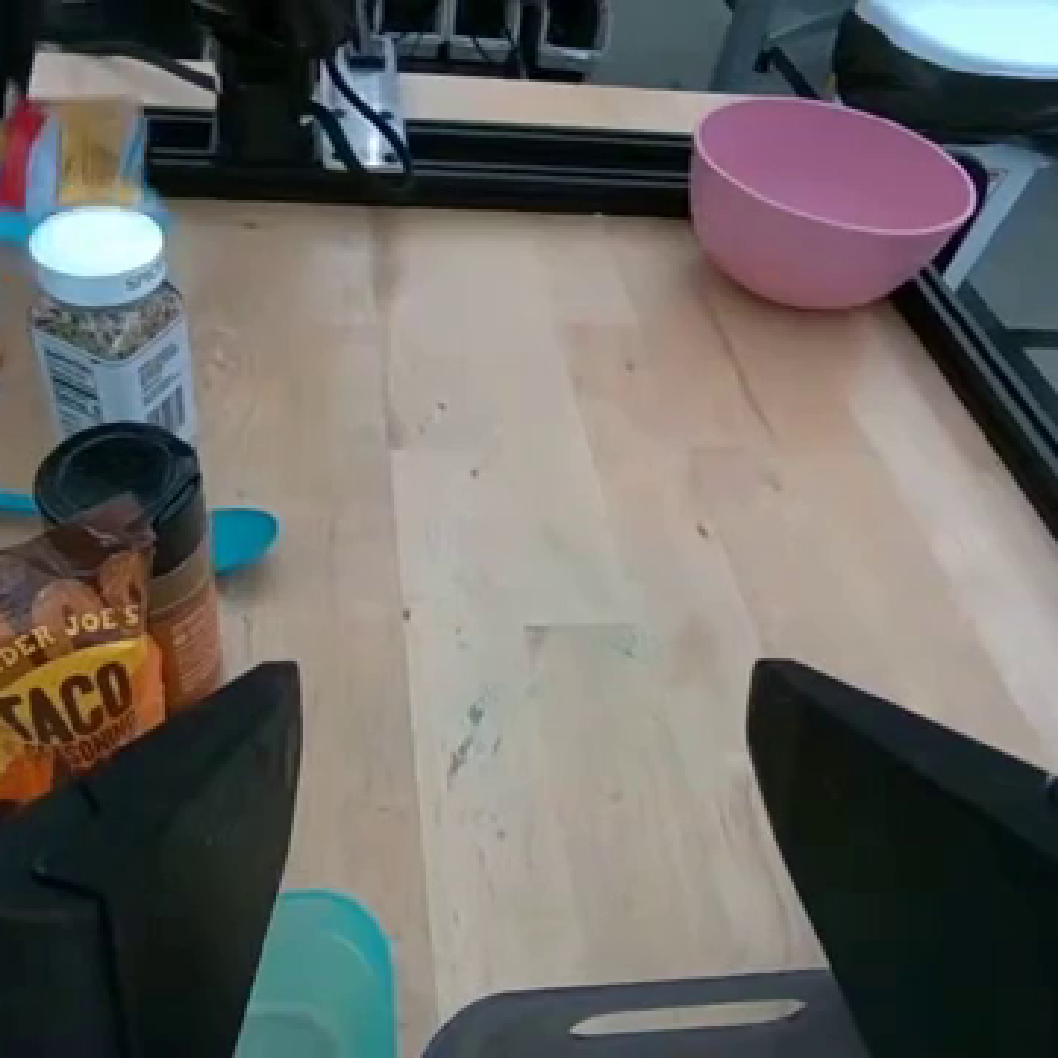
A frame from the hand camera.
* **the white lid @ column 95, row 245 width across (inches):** 1.7
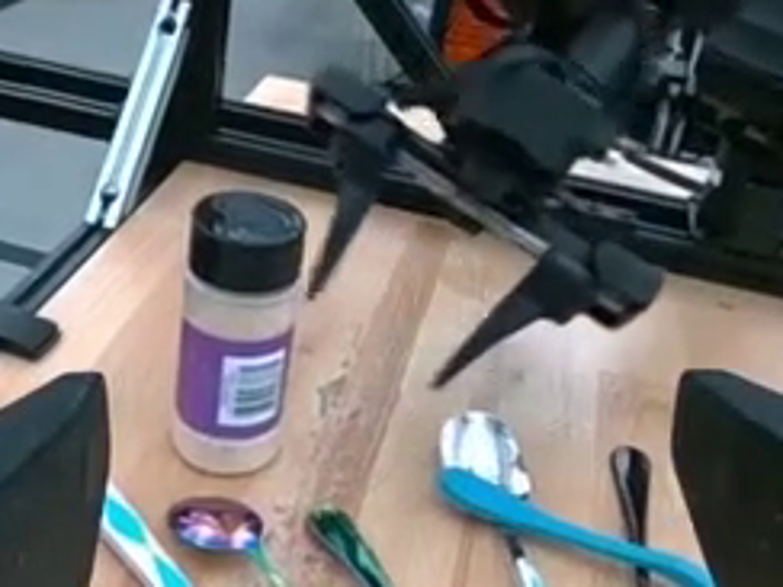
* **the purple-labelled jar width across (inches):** 1.7
